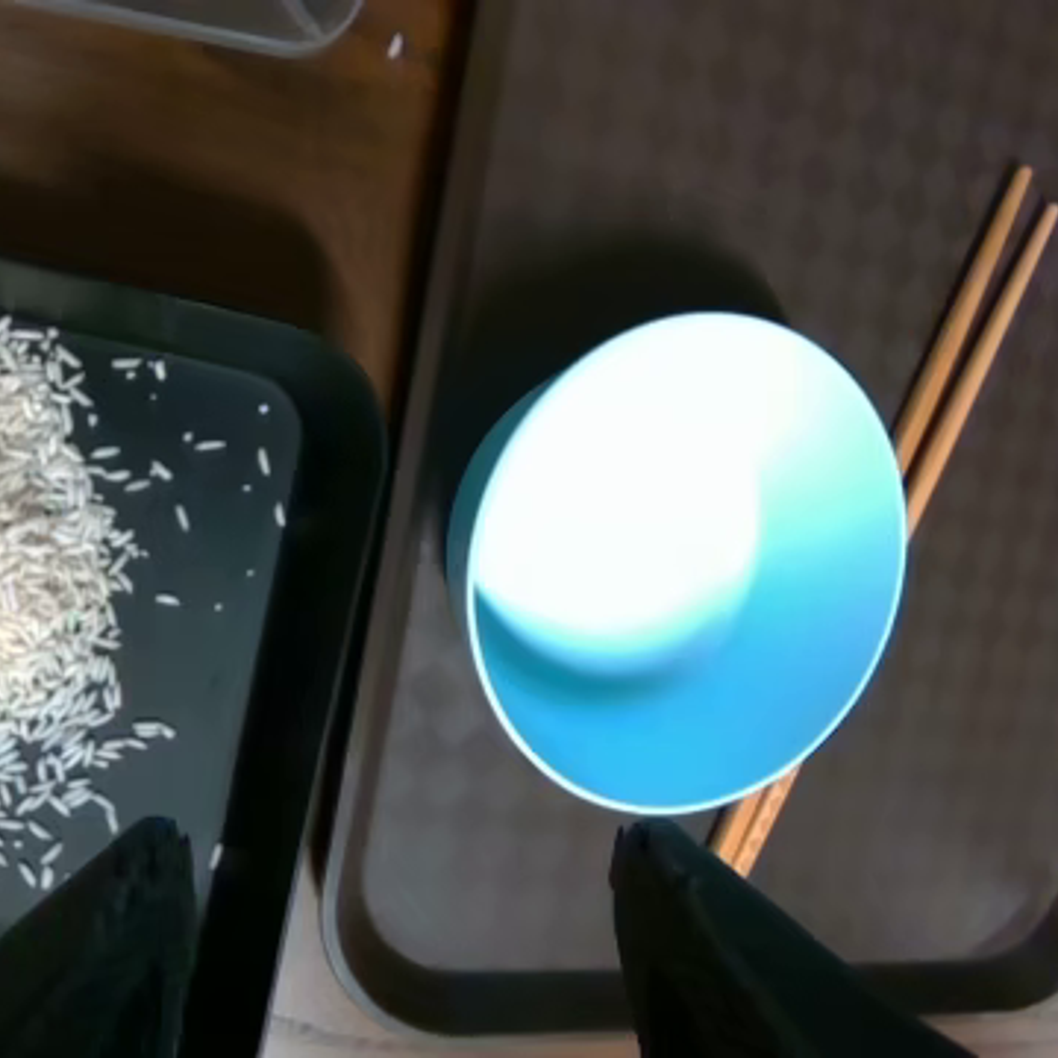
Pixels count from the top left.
The real width of the small light blue bowl is roughly 116 mm.
The shallow black rectangular tray at <236, 662> lies at roughly 241 mm from the camera.
